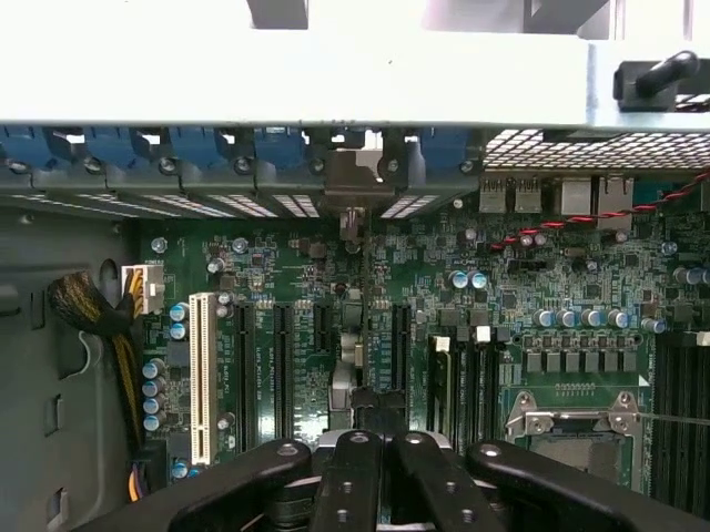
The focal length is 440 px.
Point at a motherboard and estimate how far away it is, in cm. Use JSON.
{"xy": [521, 344], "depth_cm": 23.1}
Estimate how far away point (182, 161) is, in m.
0.12
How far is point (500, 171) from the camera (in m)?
0.20
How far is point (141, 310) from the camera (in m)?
0.20
